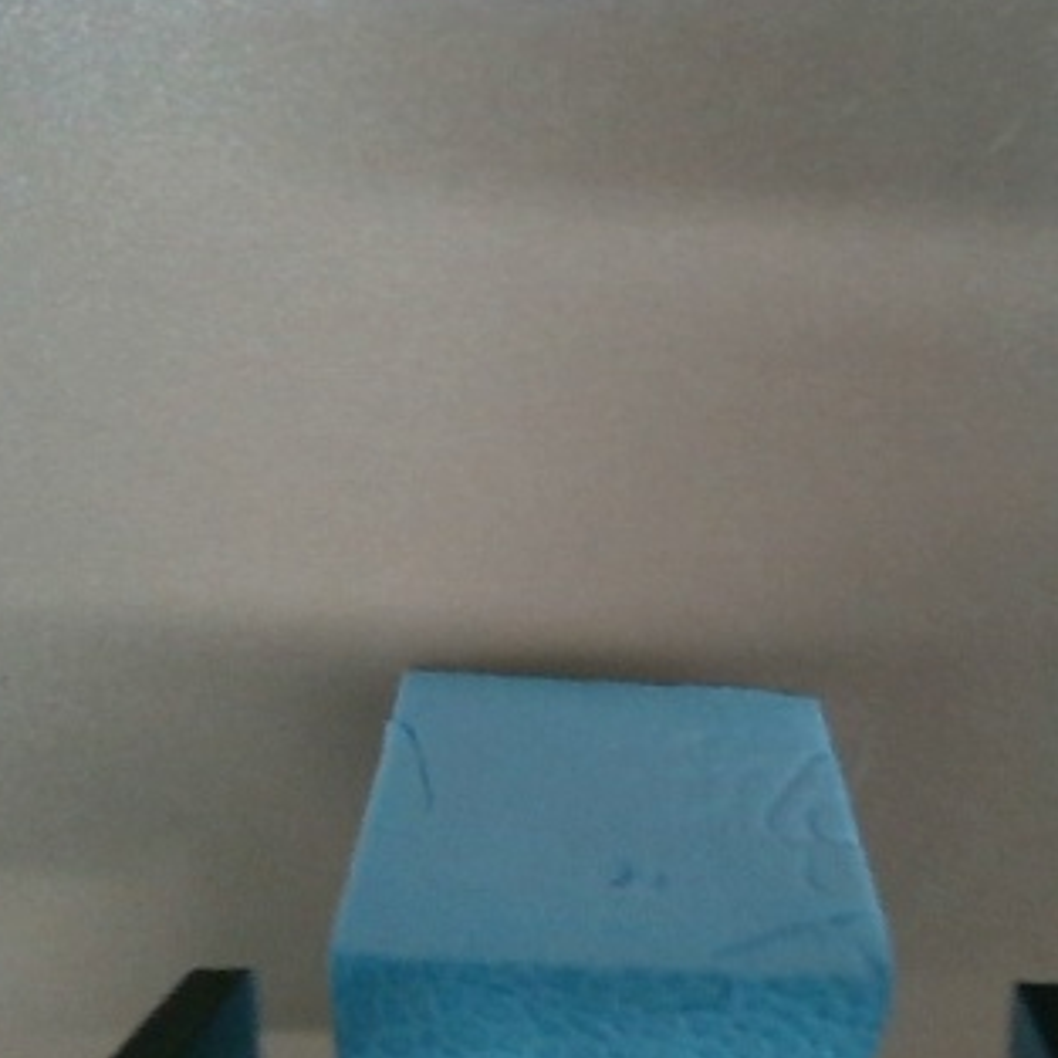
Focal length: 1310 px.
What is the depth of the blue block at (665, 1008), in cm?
13.1
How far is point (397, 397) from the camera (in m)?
0.163
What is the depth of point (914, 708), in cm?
18.7
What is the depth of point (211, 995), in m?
0.143
